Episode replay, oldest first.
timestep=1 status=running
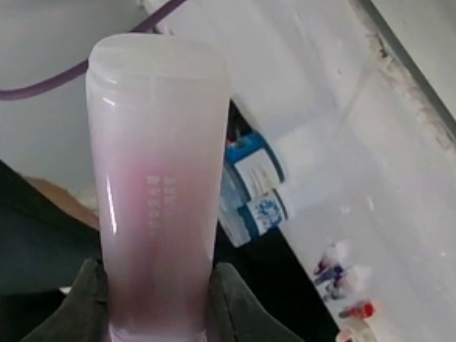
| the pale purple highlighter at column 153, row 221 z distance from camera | 114 millimetres |
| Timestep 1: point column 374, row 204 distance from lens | 408 millimetres |
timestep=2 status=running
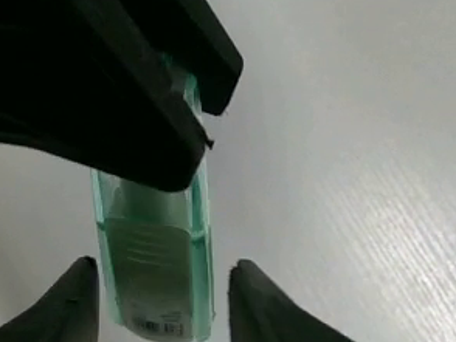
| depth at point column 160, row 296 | 139 millimetres |
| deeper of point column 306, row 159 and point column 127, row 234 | point column 306, row 159 |
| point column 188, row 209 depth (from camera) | 132 millimetres |
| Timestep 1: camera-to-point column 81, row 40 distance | 1196 millimetres |
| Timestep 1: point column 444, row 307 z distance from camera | 383 millimetres |
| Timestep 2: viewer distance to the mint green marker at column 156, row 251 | 135 millimetres |
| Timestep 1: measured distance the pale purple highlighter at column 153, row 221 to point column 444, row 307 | 314 millimetres |
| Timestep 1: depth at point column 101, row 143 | 108 millimetres |
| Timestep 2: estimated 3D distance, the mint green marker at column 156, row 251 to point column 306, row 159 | 228 millimetres |
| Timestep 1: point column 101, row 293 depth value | 116 millimetres |
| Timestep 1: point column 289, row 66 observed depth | 420 millimetres |
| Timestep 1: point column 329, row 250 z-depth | 622 millimetres |
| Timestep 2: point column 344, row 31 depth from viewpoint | 350 millimetres |
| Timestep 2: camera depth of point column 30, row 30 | 89 millimetres |
